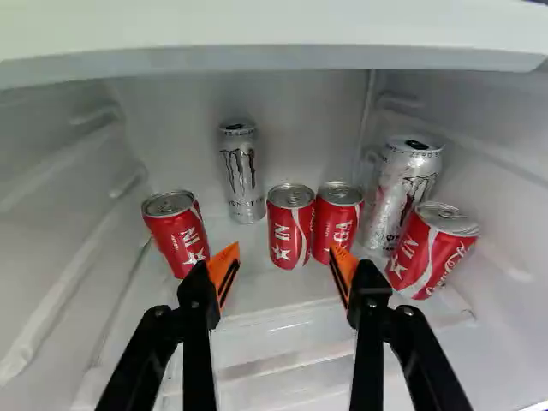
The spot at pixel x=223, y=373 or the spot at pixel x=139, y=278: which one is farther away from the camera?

the spot at pixel x=139, y=278

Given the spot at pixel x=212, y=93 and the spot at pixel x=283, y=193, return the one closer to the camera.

the spot at pixel x=283, y=193

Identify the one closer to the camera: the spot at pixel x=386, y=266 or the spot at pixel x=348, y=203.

the spot at pixel x=348, y=203

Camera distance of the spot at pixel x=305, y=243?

25.2 cm

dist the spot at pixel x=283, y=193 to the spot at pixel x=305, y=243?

6.7 cm

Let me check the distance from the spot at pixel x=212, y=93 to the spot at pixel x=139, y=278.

27.3 cm

